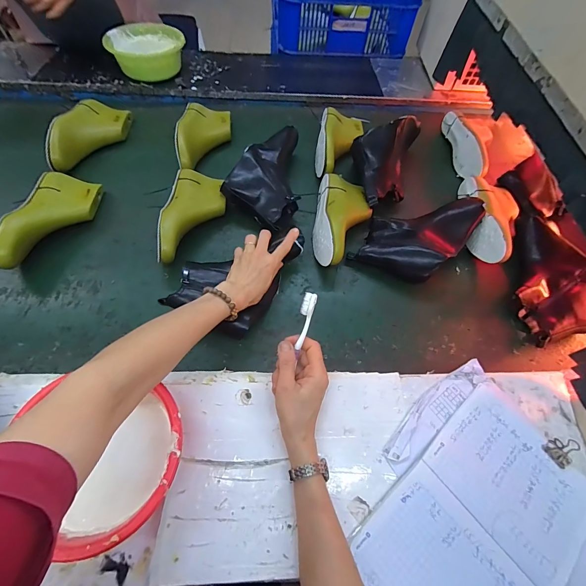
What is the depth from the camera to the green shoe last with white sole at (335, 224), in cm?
63.2
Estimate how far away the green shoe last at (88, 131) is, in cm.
71.5
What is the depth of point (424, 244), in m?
0.60
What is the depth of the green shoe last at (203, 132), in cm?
72.4
